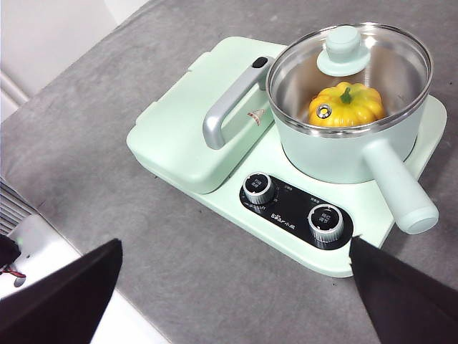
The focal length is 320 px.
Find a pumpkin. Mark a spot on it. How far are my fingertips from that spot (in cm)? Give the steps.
Where the fingertips would meet: at (237, 248), depth: about 12.3 cm
Pumpkin: at (347, 105), depth: about 34.8 cm
Ahead = object depth - fingertip depth = 34.8 - 12.3 = 22.5 cm
Right of the fingertips: about 12.0 cm
Down from the fingertips: about -10.0 cm
Straight-line distance = sqrt(ahead^2 + right^2 + down^2) = sqrt(22.5^2 + 12.0^2 + (-10.0)^2) = 27.4 cm
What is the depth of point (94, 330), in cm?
10.6
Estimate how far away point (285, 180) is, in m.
0.381
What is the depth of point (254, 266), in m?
0.387
